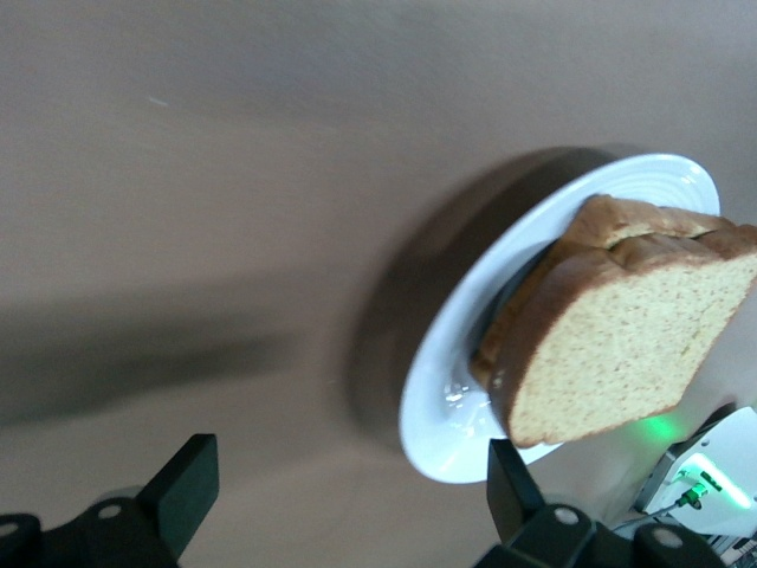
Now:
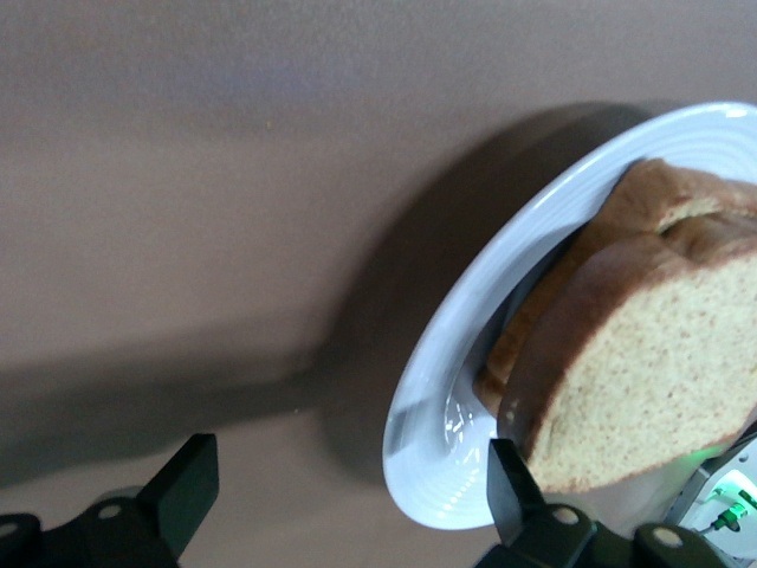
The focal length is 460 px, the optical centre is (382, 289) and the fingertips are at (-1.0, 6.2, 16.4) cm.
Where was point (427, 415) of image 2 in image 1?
[433, 386]
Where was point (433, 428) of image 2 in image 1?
[437, 397]
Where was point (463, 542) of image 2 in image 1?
[456, 495]
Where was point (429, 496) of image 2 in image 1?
[433, 452]
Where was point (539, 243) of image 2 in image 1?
[522, 254]
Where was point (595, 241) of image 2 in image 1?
[562, 254]
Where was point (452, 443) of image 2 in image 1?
[452, 410]
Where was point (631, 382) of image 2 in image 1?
[585, 357]
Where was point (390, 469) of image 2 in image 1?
[404, 426]
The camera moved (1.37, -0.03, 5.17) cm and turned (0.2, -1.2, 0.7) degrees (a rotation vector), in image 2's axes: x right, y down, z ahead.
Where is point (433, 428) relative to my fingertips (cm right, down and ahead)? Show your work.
Same point in image 1: (437, 397)
Lens distortion: small
Corrected for the turn = (437, 397) rotated by (-0.2, 1.2, -0.7) degrees = (448, 398)
Shift in y = 398 - 428 = -30 px
Pixels from centre = 398 - 289 = 109 px
Depth = (focal length * move down - pixels from centre * move ahead) / shift = (460 * (-0.03) - 109 * 5.17) / (-30) = (-13.8 - 563.53) / (-30) = -577.33 / (-30) = 19.2 cm
Right of the camera = (x - centre x) * depth / focal length = (433 - 382) * 19.2 / 460 = 2.1 cm
Down from the camera = (y - centre y) * depth / focal length = (428 - 289) * 19.2 / 460 = 5.8 cm
From the fingertips = (right, down, depth) - fingertips = (2.1, 5.8, 19.2) - (-1.0, 6.2, 16.4) = (3.1, -0.4, 2.8) cm
Would the fingertips close on that exact spot? no
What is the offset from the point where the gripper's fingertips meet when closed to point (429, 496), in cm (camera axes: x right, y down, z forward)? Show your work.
Same point in image 1: (433, 452)
Lens distortion: small
Corrected for the turn = (433, 452) rotated by (-0.2, 1.2, -0.7) degrees = (445, 454)
Shift in y = 454 - 496 = -42 px
Pixels from centre = 454 - 289 = 165 px
Depth = (focal length * move down - pixels from centre * move ahead) / shift = (460 * (-0.03) - 165 * 5.17) / (-42) = (-13.8 - 853.05) / (-42) = -866.85 / (-42) = 20.6 cm
Right of the camera: about 2.2 cm
Down from the camera: about 9.4 cm
From the fingertips = (right, down, depth) - fingertips = (2.2, 9.4, 20.6) - (-1.0, 6.2, 16.4) = (3.2, 3.2, 4.2) cm
Would the fingertips close on that exact spot? no
